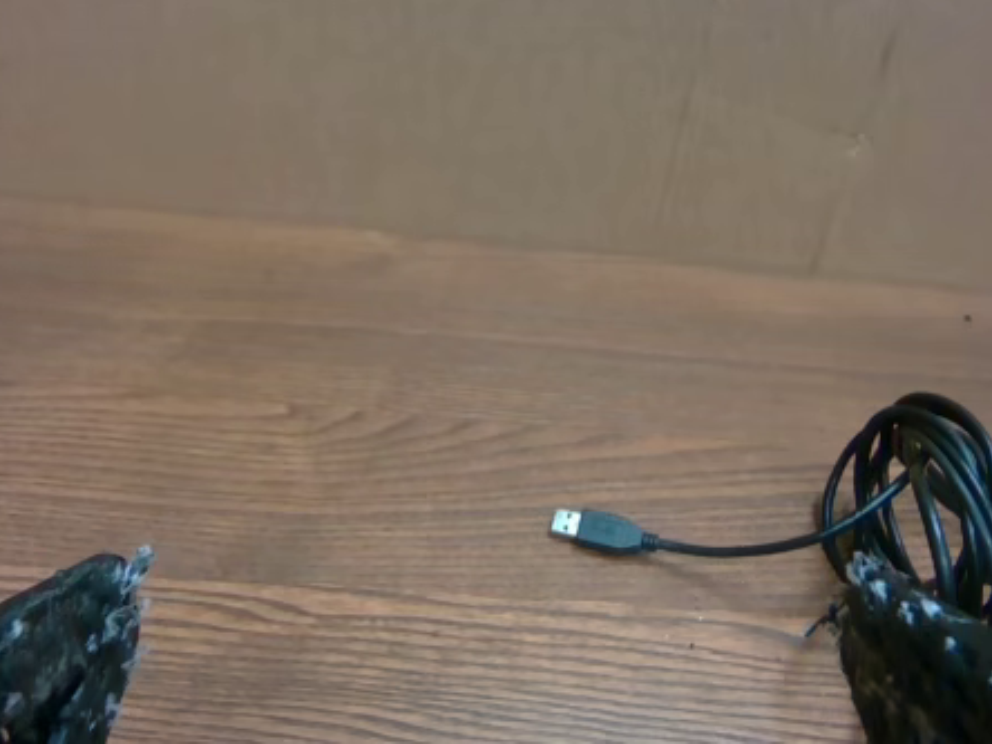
I need to move sideways to line up with the small connector located at [604, 532], and the move is 5 centimeters right.
The approach-axis offset between the TCP and the small connector located at [604, 532] is 19 centimeters.
